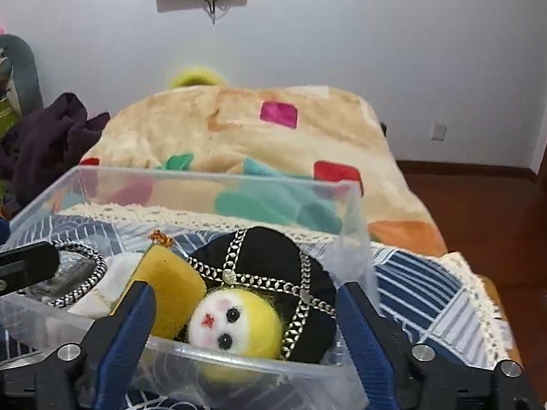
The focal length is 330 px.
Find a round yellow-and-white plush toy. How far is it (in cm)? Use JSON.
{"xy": [233, 321], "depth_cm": 14.4}
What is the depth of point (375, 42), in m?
1.278
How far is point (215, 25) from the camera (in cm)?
129.3
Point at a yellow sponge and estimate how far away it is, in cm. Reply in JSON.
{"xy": [178, 285], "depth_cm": 15.6}
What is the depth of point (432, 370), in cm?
6.5
